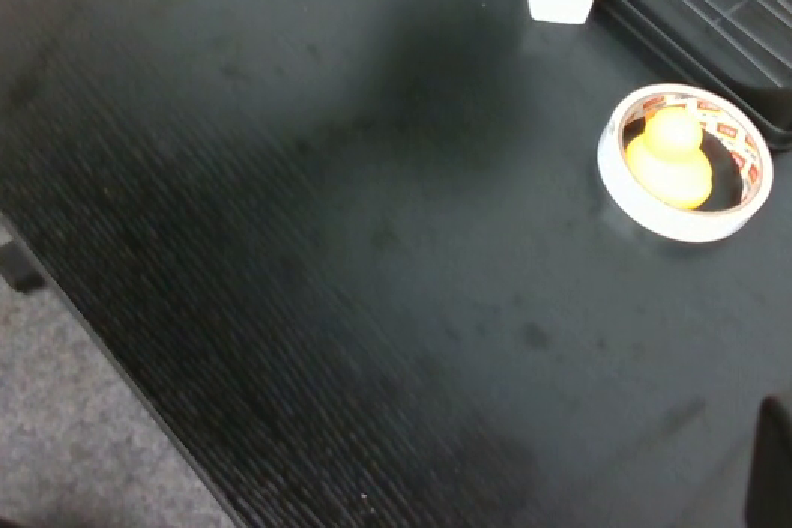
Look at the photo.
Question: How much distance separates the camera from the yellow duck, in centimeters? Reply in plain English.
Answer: 49.7 cm, roughly.

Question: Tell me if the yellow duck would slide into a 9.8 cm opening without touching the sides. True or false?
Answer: True.

